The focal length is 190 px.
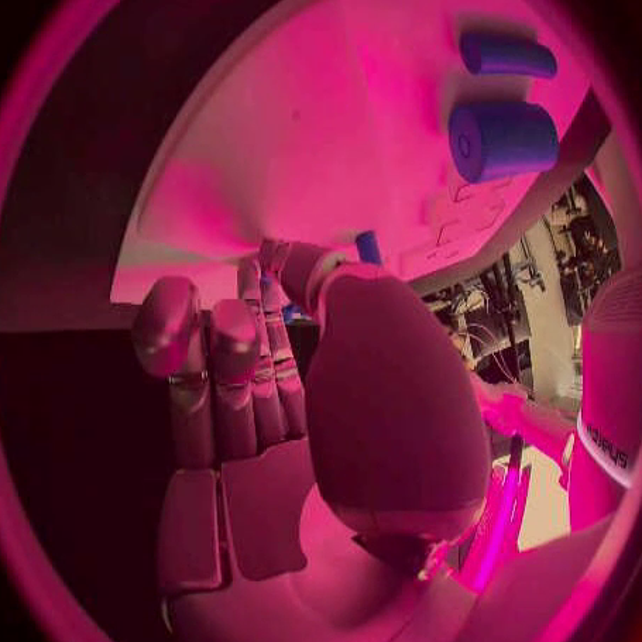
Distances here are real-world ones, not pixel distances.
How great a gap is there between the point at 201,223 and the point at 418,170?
125 millimetres

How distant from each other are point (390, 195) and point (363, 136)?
1.99 inches

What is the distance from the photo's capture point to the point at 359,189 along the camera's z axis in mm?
99

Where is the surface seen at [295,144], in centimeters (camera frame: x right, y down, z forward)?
(-1.0, -5.7, 6.4)

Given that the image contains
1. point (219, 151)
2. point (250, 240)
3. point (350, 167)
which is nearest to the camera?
point (219, 151)

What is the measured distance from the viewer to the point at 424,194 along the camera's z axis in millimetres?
116

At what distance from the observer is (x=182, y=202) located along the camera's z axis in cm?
6.6

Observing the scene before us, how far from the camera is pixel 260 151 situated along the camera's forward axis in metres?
0.062

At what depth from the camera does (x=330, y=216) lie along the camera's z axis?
11.4 centimetres

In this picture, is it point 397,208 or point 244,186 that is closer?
point 244,186

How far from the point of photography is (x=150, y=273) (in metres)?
0.098

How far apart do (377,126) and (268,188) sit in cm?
5.4

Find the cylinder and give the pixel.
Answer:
(501, 140)

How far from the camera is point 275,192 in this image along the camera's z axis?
8.3cm

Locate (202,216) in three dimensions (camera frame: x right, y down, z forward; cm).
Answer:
(-5.8, -4.2, 7.8)

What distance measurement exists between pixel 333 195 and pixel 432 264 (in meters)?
0.256

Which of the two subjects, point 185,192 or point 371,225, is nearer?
point 185,192

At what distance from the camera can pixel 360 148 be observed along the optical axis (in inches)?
2.92
